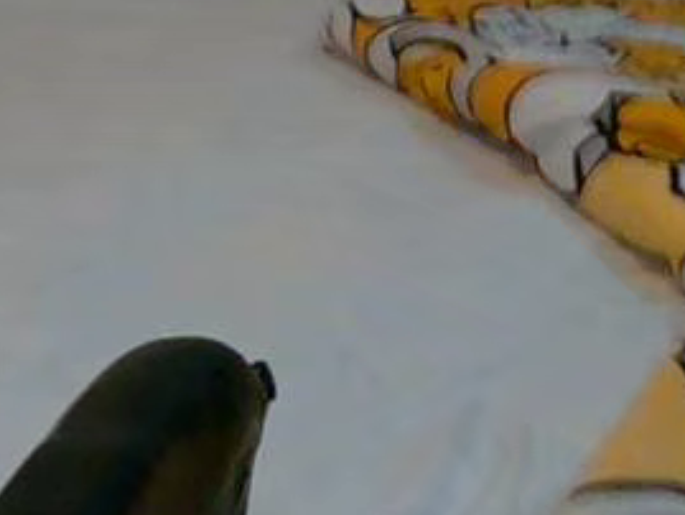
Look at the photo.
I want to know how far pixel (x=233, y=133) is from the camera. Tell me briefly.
Roughly 0.755m.
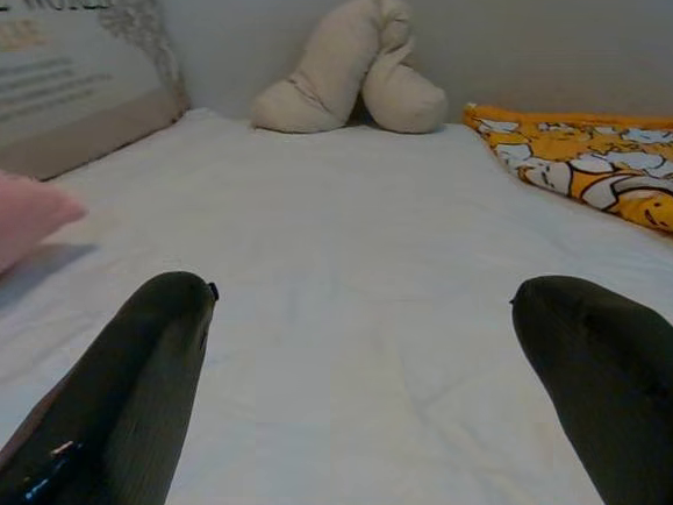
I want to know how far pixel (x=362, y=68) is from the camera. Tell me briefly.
Roughly 1.090m.
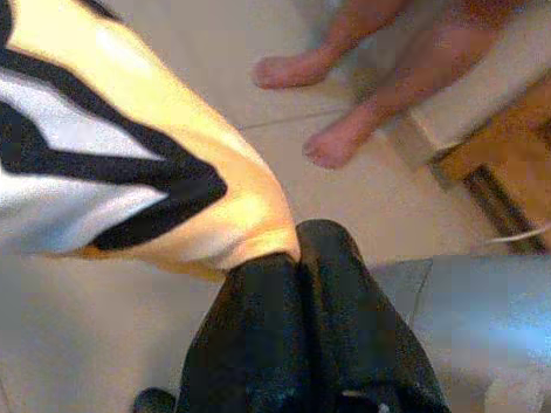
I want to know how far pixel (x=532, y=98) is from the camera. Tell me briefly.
Roughly 1.033m.
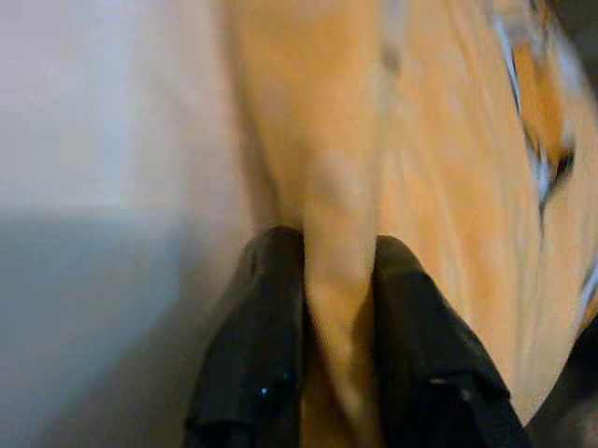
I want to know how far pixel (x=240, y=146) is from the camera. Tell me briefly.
Roughly 0.100m.
